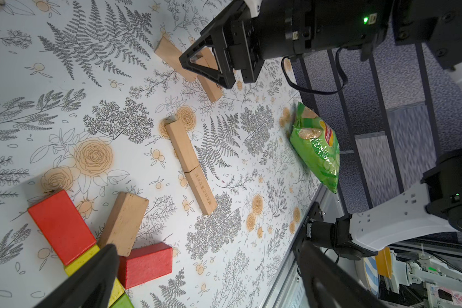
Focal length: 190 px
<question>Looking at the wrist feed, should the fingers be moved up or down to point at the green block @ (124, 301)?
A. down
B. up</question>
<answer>A.</answer>
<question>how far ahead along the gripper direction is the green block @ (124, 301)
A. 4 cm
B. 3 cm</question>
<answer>A.</answer>
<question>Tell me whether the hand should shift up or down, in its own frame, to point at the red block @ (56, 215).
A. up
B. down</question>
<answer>B.</answer>
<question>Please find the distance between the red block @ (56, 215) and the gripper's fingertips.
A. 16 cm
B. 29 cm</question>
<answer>A.</answer>
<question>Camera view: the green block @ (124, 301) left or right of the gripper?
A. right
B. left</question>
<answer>B.</answer>
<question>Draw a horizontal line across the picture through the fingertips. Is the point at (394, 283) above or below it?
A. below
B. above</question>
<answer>A.</answer>
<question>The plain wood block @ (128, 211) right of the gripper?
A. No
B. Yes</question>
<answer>A.</answer>
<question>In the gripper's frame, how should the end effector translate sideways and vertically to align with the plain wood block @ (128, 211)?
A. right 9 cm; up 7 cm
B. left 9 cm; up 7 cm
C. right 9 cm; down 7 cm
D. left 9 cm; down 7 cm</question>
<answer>D.</answer>
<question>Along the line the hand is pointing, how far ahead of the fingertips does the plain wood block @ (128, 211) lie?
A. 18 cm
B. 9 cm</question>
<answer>B.</answer>
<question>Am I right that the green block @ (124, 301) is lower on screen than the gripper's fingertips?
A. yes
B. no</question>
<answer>A.</answer>
